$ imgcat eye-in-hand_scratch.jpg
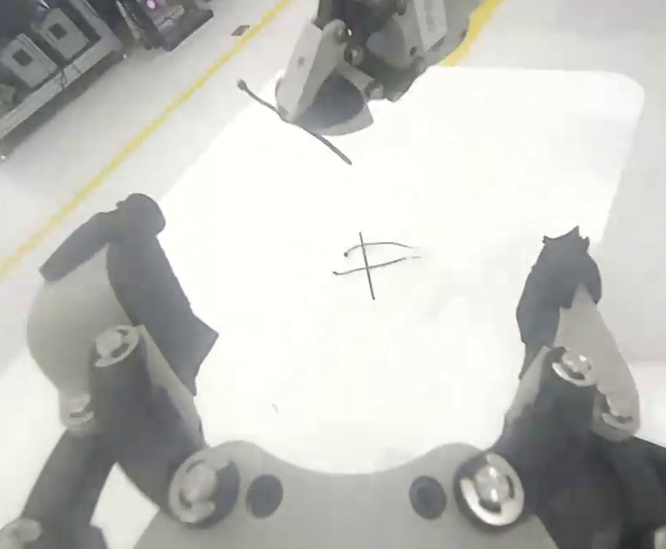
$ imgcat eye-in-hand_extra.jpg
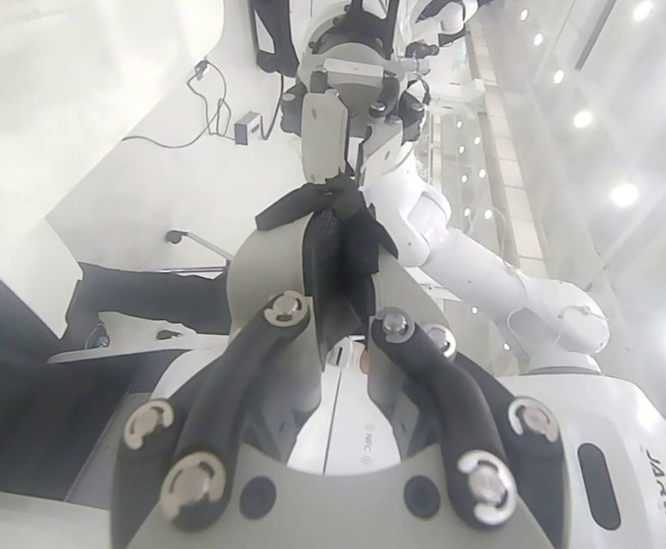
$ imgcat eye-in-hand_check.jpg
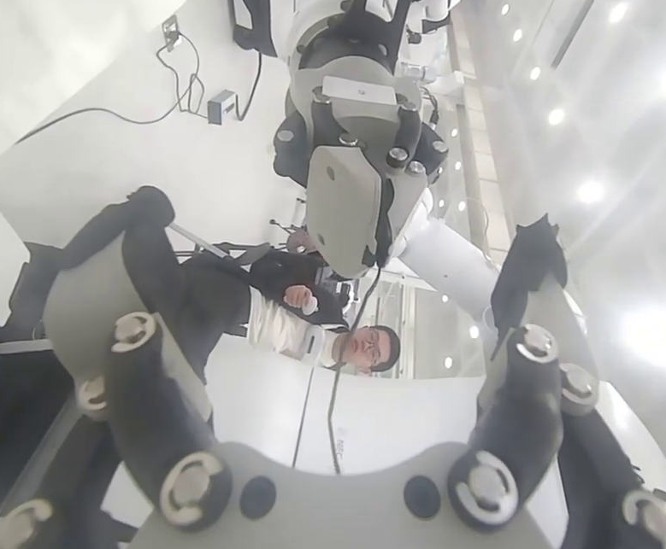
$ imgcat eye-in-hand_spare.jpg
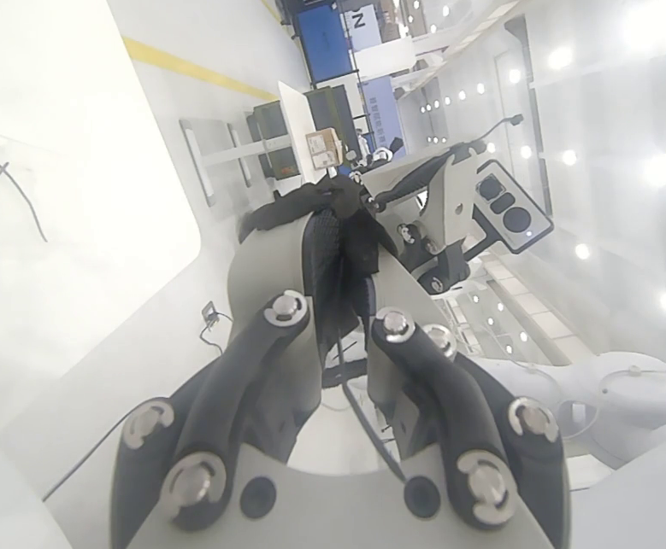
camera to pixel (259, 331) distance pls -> About 0.09 m.
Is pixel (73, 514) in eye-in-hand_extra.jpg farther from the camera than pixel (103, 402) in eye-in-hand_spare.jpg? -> Nope.
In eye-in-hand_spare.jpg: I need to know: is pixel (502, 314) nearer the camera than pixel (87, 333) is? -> Nope.
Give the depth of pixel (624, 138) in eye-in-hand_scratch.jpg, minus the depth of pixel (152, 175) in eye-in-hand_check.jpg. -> -1.31 m.
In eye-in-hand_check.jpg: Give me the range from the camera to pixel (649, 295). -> About 3.70 m.
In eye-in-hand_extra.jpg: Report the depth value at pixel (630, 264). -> About 4.13 m.
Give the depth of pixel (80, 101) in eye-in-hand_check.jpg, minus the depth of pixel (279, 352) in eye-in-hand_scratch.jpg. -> 0.79 m.
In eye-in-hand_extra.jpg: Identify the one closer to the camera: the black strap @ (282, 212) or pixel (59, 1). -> The black strap @ (282, 212).
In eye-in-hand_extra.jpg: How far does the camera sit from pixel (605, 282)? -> About 4.41 m.
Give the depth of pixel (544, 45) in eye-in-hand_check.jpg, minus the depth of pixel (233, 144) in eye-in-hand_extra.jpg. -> 2.92 m.
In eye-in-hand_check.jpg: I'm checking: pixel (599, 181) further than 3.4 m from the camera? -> Yep.
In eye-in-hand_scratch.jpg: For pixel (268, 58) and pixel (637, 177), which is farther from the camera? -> Pixel (268, 58).
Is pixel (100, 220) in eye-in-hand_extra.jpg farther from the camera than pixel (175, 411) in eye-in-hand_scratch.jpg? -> Yep.
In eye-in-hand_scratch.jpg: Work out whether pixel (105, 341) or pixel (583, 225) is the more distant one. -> Pixel (583, 225).
